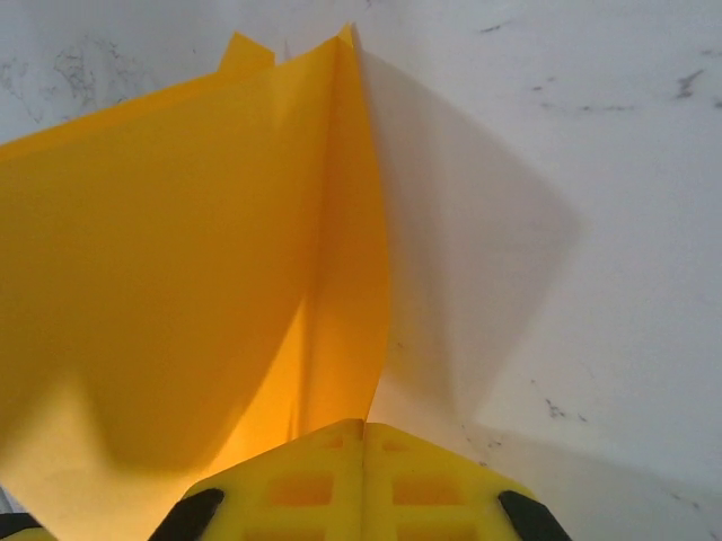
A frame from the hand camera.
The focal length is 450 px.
Distance of the paper plane @ (x=192, y=271) from the lens?
(A) 4.6 centimeters
(B) 7.9 centimeters
(C) 13.7 centimeters
(D) 2.7 centimeters
(B) 7.9 centimeters
depth of the point at (x=65, y=294)
(A) 2.3 centimeters
(B) 6.4 centimeters
(C) 3.8 centimeters
(B) 6.4 centimeters
Depth estimate for the point at (x=53, y=240), please.
(A) 48.7 centimeters
(B) 12.2 centimeters
(C) 6.1 centimeters
(D) 24.4 centimeters
(C) 6.1 centimeters
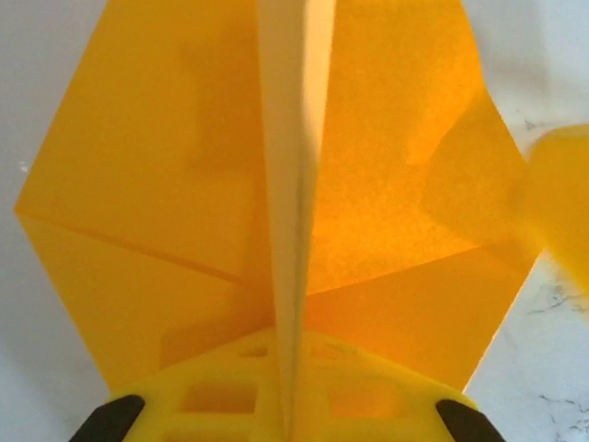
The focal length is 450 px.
Distance of the paper plane @ (x=150, y=170) from the lens?
(A) 13.8 centimeters
(B) 8.7 centimeters
(B) 8.7 centimeters
depth of the point at (x=440, y=131)
(A) 27.0 centimeters
(B) 17.1 centimeters
(C) 10.8 centimeters
(D) 6.9 centimeters
(C) 10.8 centimeters
Depth estimate for the point at (x=202, y=95), please.
(A) 5.3 centimeters
(B) 8.8 centimeters
(C) 3.2 centimeters
(B) 8.8 centimeters
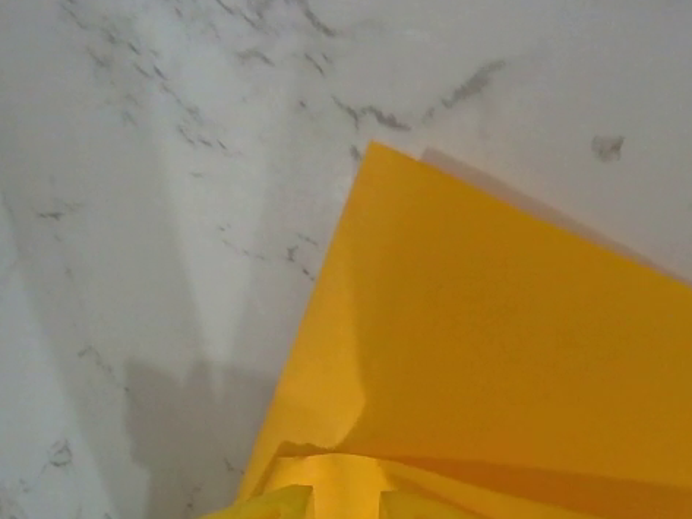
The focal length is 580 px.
Distance of the point at (x=492, y=31) from the lens?
(A) 4.1 centimeters
(B) 8.9 centimeters
(B) 8.9 centimeters
depth of the paper @ (x=536, y=335)
(A) 5.9 centimeters
(B) 4.1 centimeters
(C) 12.0 centimeters
(D) 8.4 centimeters
(D) 8.4 centimeters
Depth estimate for the point at (x=196, y=154), please.
(A) 12.7 centimeters
(B) 8.5 centimeters
(A) 12.7 centimeters
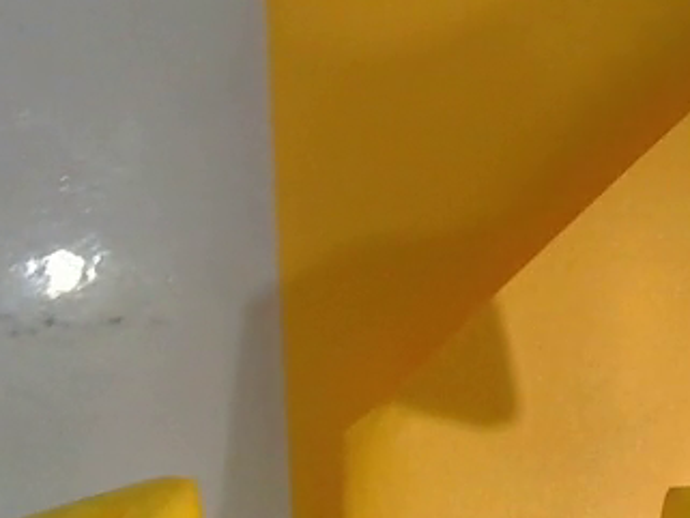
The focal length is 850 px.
Distance of the paper plane @ (x=602, y=263) from the lens?
(A) 10.4 centimeters
(B) 16.2 centimeters
(A) 10.4 centimeters
depth of the point at (x=7, y=261)
(A) 11.6 centimeters
(B) 7.7 centimeters
(A) 11.6 centimeters
Depth estimate for the point at (x=222, y=160), please.
(A) 7.5 centimeters
(B) 10.9 centimeters
(B) 10.9 centimeters
